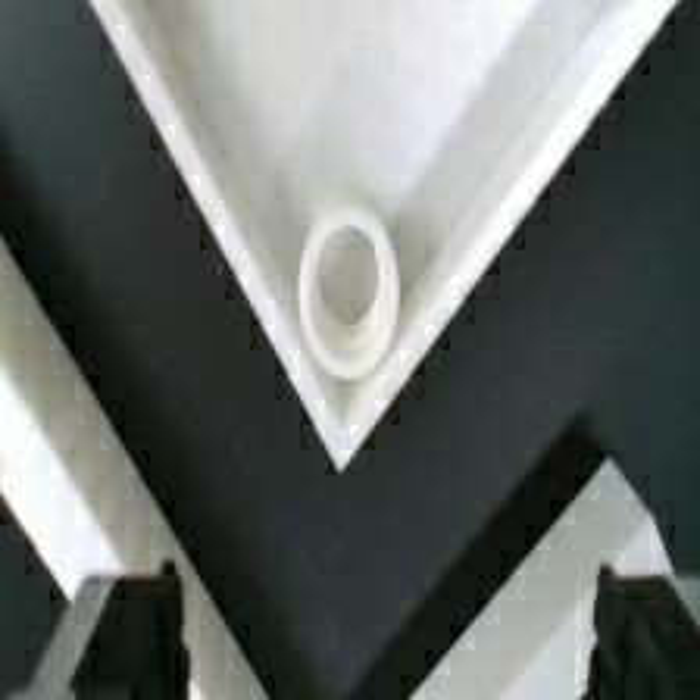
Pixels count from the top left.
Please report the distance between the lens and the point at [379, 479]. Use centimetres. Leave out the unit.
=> 19.7
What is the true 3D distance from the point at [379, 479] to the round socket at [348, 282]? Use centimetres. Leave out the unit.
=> 4.9
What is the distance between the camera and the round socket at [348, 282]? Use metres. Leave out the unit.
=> 0.178
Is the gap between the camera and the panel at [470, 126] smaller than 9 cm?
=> no
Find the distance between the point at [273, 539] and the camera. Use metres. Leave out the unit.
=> 0.199
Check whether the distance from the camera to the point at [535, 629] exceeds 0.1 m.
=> yes
